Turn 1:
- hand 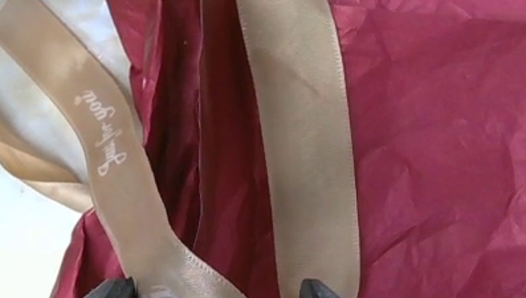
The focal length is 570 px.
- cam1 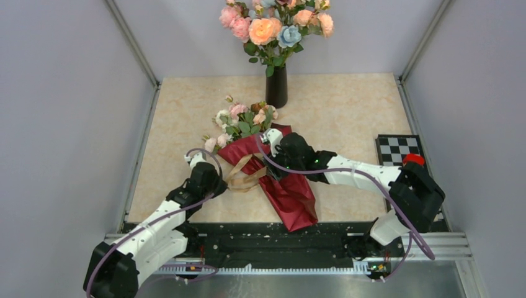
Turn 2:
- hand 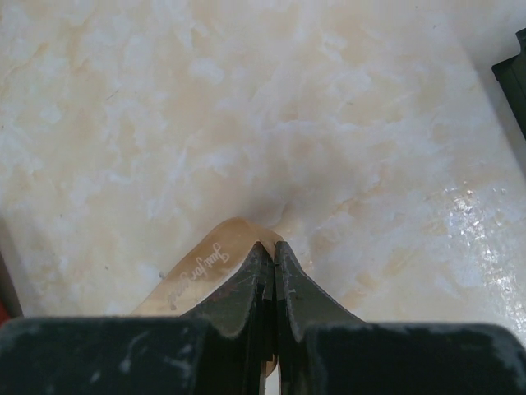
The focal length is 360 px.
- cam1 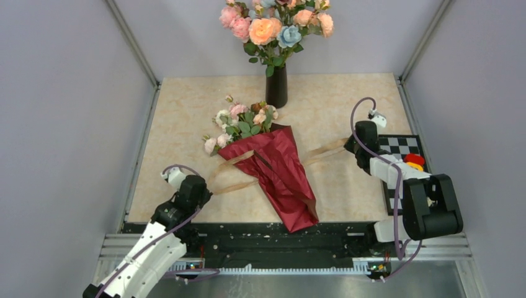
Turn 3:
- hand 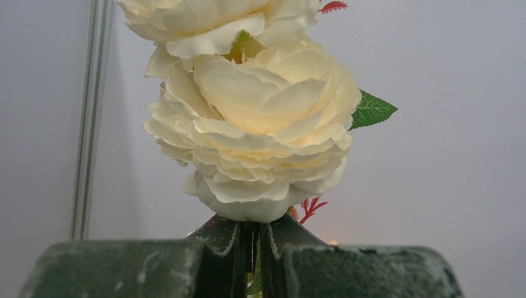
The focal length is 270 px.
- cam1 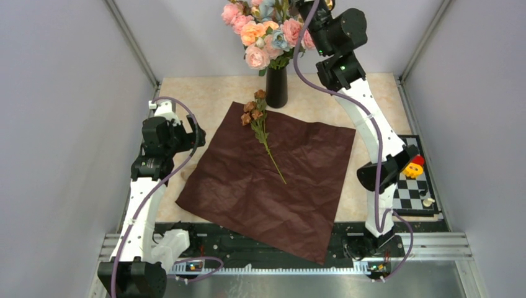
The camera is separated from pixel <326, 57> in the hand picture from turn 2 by 201 millimetres.
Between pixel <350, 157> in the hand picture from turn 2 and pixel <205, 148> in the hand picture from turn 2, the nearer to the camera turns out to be pixel <350, 157> in the hand picture from turn 2.
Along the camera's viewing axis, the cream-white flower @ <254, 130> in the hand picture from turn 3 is 81 millimetres out.
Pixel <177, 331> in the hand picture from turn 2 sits 33 millimetres from the camera.
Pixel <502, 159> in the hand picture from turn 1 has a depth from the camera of 173 millimetres.
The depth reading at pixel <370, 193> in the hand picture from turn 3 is 422 millimetres.
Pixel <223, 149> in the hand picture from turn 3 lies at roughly 78 millimetres from the camera.
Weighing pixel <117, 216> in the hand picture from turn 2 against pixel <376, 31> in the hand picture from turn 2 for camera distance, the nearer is pixel <376, 31> in the hand picture from turn 2.
